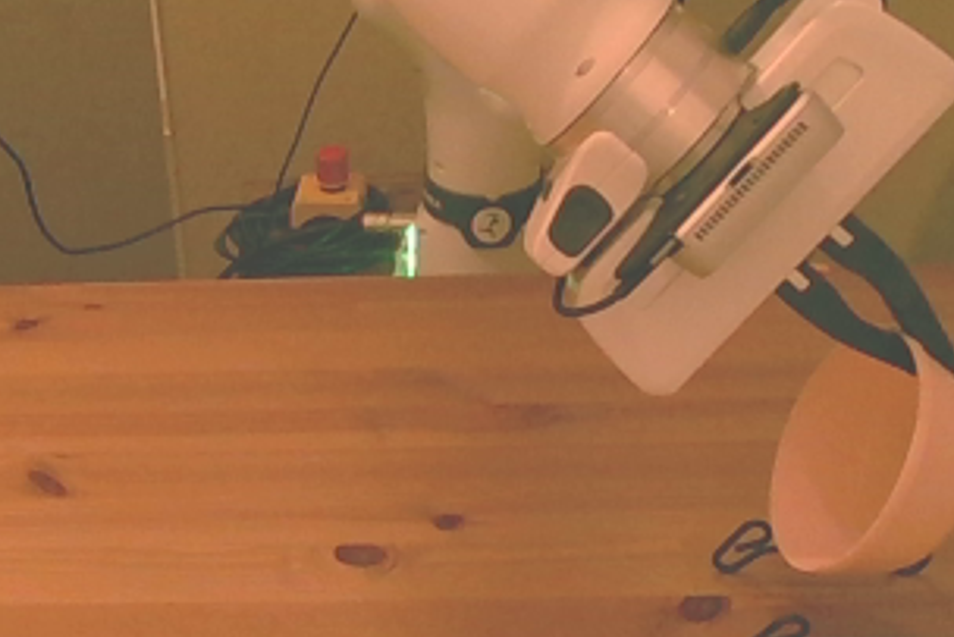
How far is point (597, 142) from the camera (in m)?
0.55
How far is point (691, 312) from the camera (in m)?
0.58
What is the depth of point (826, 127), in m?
0.56
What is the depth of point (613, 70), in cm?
53.7
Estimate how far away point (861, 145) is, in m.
0.56
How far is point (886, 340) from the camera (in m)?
0.58
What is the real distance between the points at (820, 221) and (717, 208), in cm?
4.6
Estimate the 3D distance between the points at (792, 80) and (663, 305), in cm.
11.4
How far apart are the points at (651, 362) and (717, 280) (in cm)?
4.8
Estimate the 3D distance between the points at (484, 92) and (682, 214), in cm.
10.7
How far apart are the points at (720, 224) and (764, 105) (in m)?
0.06
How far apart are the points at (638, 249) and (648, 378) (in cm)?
6.2
